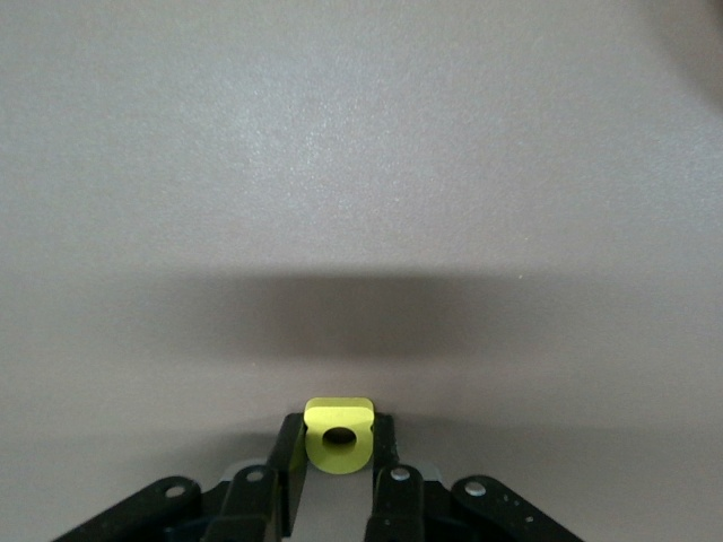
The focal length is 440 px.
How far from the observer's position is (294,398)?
0.155 meters

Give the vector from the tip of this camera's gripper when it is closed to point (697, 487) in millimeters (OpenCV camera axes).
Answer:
(136, 18, 1)

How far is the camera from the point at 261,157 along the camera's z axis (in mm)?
144

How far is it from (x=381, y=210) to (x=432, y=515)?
9.1 centimetres

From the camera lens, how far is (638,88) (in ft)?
0.478

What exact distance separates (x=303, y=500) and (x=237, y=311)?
0.242 ft

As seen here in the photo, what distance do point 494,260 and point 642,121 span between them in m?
0.068

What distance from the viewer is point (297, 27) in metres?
0.139

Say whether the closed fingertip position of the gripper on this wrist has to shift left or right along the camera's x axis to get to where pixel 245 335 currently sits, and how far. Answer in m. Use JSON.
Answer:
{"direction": "left", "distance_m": 0.031}

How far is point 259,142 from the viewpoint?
0.471 ft

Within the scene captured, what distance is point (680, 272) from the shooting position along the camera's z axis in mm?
154

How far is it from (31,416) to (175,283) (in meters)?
0.071

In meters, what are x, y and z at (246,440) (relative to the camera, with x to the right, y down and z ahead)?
(-0.042, 0.059, 0.157)

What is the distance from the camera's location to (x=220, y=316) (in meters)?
0.151

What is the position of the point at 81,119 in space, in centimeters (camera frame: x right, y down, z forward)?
(-9.2, -5.1, 14.1)

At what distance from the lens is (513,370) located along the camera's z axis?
0.157 m

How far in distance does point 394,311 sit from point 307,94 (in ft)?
0.255

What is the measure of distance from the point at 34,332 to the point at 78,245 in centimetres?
3.4

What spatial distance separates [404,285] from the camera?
15.1 centimetres

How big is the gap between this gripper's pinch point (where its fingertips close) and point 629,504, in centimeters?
11.4

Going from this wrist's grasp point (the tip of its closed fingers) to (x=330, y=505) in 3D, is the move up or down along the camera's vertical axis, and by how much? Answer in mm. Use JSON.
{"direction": "down", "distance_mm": 22}

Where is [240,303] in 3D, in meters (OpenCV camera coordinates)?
(-0.043, 0.009, 0.150)
